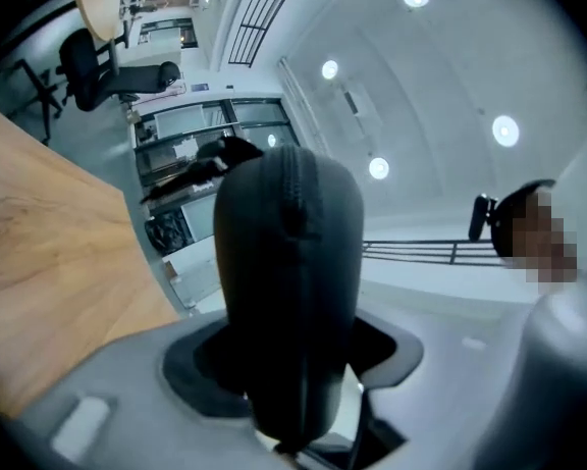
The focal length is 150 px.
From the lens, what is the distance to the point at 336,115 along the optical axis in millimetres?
3584

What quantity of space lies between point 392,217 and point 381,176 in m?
1.06

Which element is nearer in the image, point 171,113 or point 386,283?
point 386,283

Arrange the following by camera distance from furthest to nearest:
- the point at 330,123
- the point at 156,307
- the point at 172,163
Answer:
the point at 330,123 > the point at 172,163 > the point at 156,307

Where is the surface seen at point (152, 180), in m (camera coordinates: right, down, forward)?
(-2.895, -1.090, 2.360)

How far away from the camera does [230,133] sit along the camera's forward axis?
317.0 cm

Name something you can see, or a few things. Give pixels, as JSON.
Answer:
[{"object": "case", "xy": [288, 258]}]

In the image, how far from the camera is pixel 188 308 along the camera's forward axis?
2.35 metres

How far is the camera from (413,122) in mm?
2472

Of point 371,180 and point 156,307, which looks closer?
point 156,307

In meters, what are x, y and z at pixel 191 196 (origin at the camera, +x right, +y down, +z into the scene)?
(-2.147, -0.803, 2.794)

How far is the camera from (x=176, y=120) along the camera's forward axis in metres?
2.52

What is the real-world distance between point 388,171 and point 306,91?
3.38m

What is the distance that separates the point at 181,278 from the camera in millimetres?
2358

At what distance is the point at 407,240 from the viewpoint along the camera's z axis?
8.241 ft

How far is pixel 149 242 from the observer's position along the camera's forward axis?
2.03 meters

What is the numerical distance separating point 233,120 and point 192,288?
3944mm

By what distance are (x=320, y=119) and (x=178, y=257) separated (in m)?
5.07
